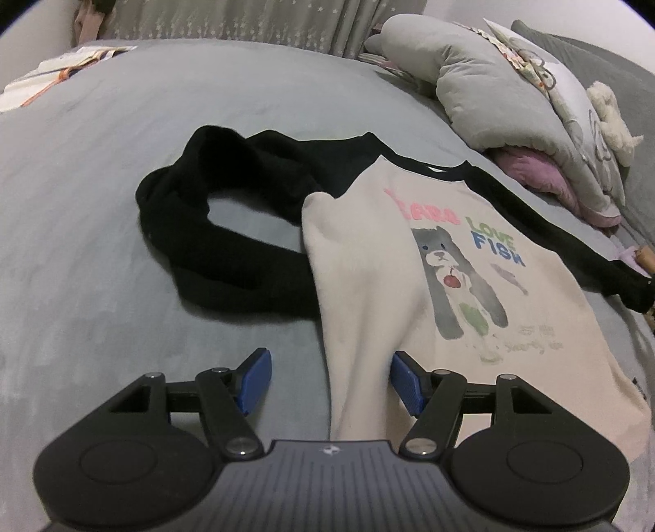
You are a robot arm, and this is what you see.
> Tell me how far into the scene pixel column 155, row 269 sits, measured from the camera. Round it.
17 centimetres
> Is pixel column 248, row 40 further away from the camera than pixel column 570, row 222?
Yes
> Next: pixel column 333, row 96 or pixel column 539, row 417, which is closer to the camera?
Pixel column 539, row 417
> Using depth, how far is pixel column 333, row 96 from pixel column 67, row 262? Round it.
56 centimetres
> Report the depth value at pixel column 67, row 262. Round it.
15 centimetres
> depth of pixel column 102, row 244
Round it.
17 centimetres
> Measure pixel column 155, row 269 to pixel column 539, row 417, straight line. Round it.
21 centimetres
